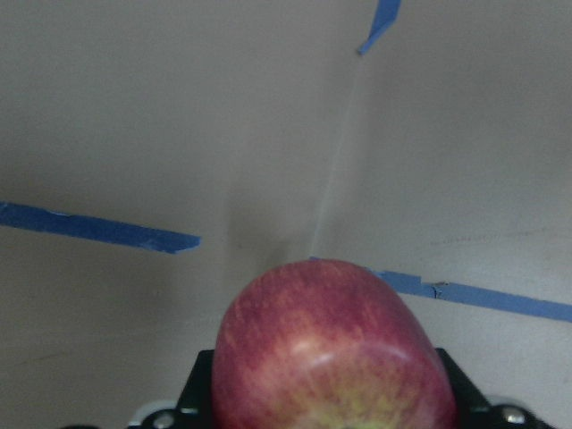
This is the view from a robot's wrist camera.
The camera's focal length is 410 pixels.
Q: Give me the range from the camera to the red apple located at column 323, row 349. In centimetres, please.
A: Around 13.7 cm.
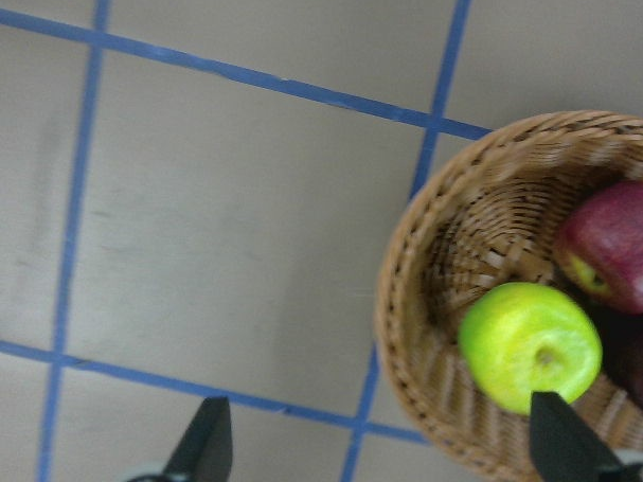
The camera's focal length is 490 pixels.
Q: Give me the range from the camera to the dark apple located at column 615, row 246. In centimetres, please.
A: Around 32.1 cm.
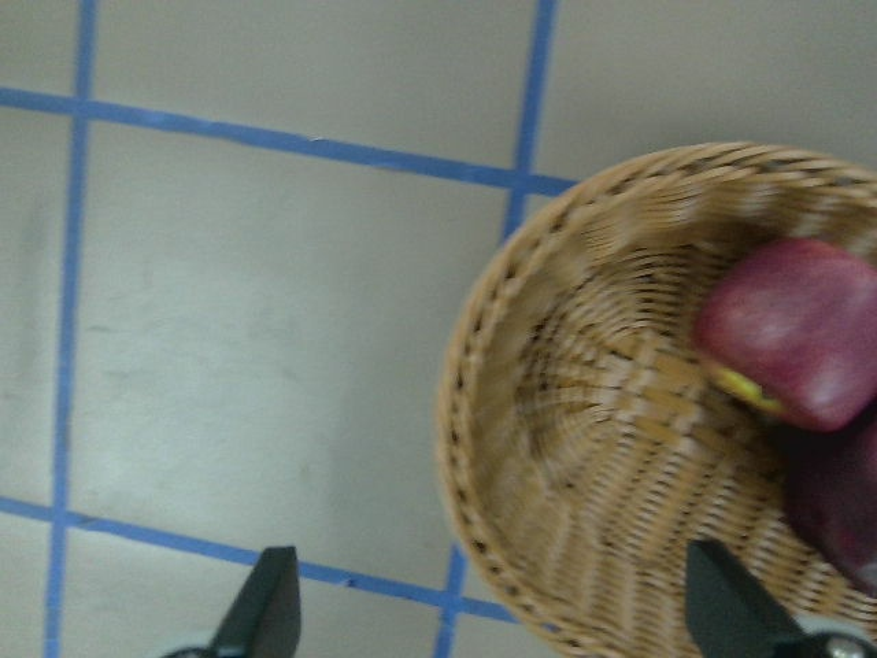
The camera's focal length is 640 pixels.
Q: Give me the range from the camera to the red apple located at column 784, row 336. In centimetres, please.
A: Around 25.4 cm.
